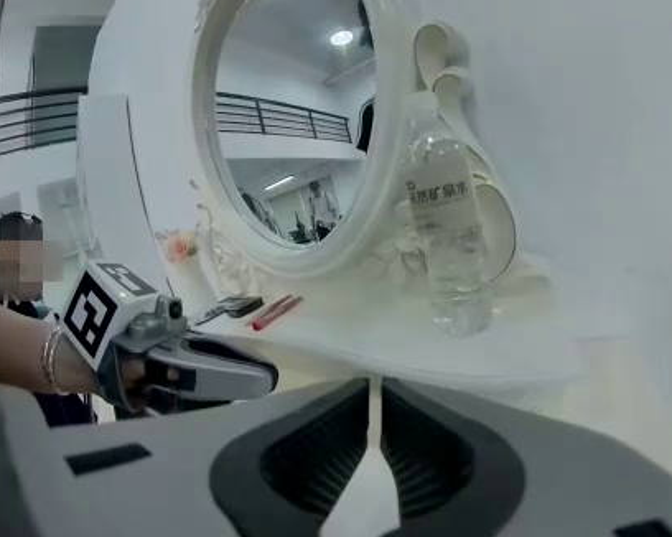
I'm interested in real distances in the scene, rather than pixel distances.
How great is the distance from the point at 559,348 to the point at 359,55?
42.2cm

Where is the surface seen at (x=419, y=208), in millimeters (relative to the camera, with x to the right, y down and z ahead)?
(71, -52, 202)

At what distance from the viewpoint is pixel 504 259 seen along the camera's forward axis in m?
0.234

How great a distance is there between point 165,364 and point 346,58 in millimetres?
426

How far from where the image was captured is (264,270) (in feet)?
1.681

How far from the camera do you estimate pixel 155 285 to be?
1101mm

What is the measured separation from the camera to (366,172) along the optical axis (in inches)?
11.58

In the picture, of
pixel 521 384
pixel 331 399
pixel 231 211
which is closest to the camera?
pixel 331 399

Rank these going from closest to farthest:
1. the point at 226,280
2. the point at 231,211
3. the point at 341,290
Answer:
the point at 341,290, the point at 231,211, the point at 226,280

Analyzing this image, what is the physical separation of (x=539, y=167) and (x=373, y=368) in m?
0.287

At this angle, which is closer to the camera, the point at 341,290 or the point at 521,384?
the point at 521,384

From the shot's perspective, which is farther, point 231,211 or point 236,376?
point 231,211

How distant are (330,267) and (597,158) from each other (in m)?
0.382

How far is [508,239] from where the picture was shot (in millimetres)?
226

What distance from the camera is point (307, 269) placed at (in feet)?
1.388

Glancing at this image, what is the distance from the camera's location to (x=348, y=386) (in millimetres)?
103

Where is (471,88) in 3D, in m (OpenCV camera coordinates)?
(0.149, -0.209, 0.219)

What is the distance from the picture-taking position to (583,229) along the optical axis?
0.649 ft

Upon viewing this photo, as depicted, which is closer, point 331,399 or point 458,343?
point 331,399

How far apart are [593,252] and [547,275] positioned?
0.238 ft

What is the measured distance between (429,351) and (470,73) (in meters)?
0.317

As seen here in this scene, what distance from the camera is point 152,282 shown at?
1.092m

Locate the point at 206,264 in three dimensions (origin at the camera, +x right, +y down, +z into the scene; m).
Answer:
(-0.354, -0.009, 0.661)
